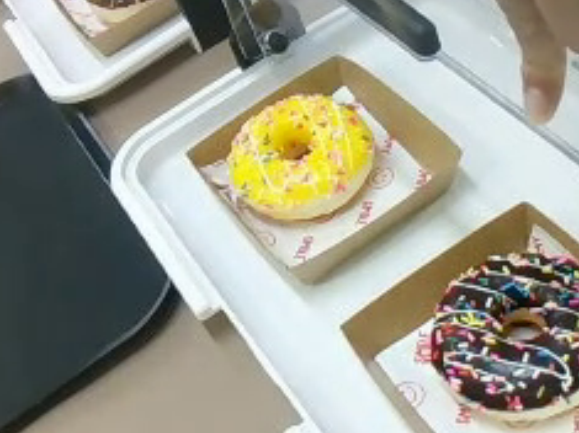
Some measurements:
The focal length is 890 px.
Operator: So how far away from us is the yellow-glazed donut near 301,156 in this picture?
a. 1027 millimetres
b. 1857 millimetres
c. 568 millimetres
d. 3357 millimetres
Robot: c.
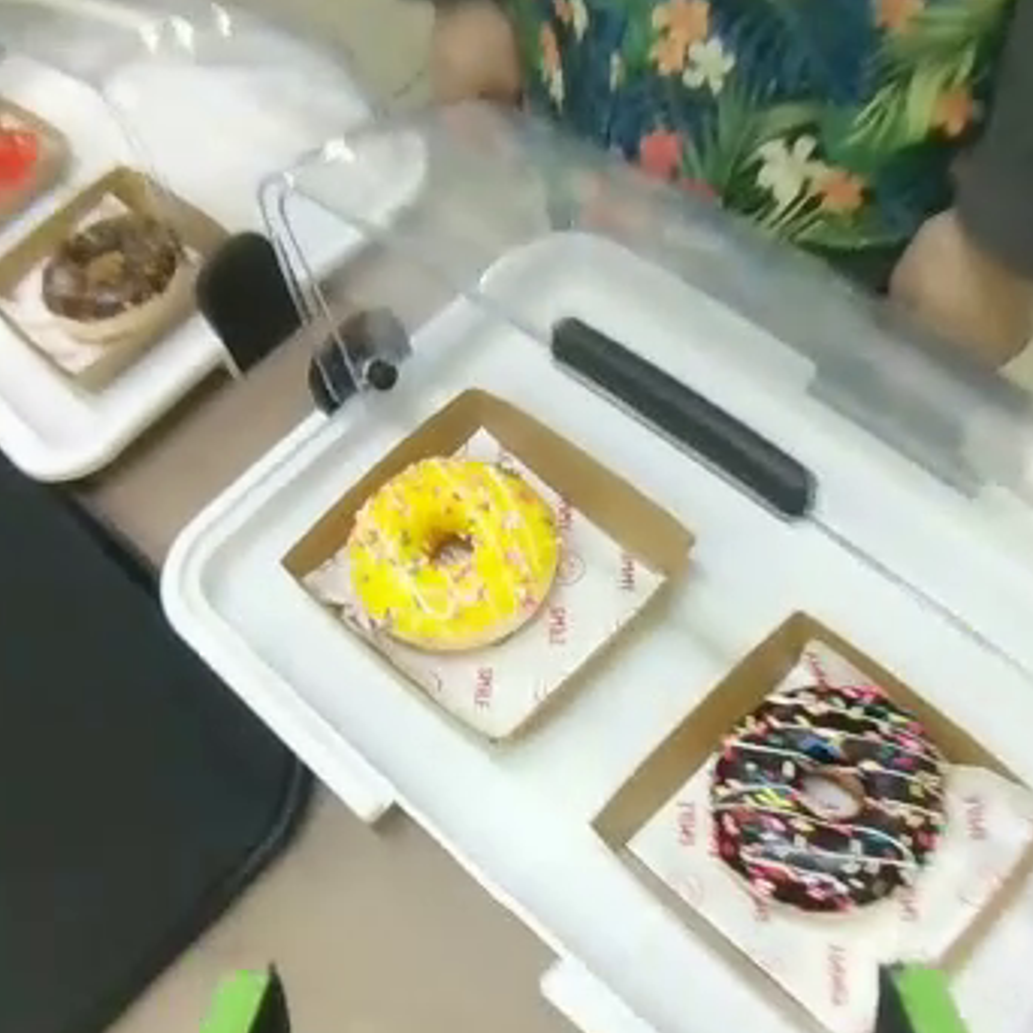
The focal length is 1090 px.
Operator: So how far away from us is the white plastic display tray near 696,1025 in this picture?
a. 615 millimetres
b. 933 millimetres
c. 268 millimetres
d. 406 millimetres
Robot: d.
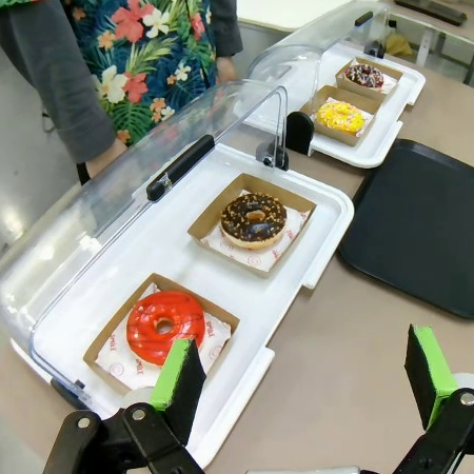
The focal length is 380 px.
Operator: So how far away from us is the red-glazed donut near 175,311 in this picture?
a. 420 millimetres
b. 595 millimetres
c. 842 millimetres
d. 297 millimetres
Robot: a.
